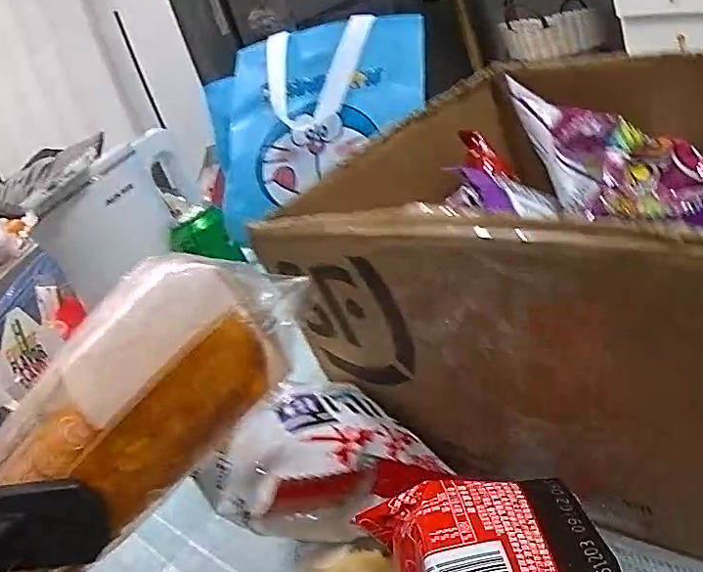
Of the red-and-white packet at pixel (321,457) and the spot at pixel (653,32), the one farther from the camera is the spot at pixel (653,32).
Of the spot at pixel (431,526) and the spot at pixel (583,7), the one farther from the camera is the spot at pixel (583,7).
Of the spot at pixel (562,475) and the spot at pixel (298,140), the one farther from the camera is the spot at pixel (298,140).
